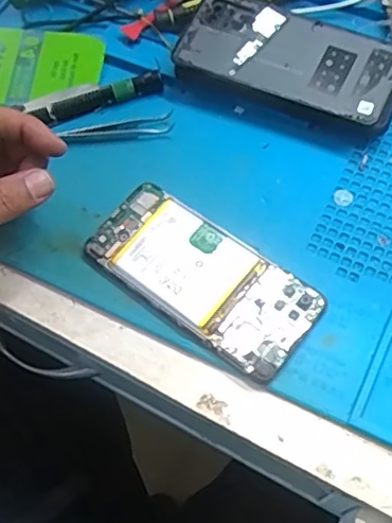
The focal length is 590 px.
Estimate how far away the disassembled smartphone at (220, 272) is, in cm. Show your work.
Edge pixels: (116, 209), (298, 345)
Physical size parallel to the image plane ≈ 14.9 cm
Size in the image = √((298 − 116)² + (345 − 209)²) = 227 px
Depth = focal length × physical size / size in the image = 590 × 14.9 / 227 = 38.7 cm
